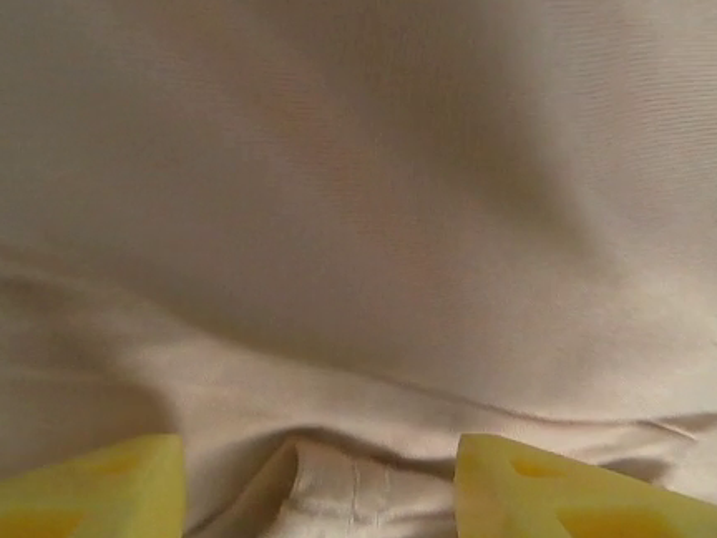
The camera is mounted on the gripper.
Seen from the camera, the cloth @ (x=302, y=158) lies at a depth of 8.6 centimetres.
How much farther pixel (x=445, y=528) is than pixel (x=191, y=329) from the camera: 2.9 centimetres.
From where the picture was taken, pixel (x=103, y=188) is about 7.9 centimetres away.
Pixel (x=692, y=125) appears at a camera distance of 9.6 centimetres.
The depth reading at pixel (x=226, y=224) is 8.8 centimetres.
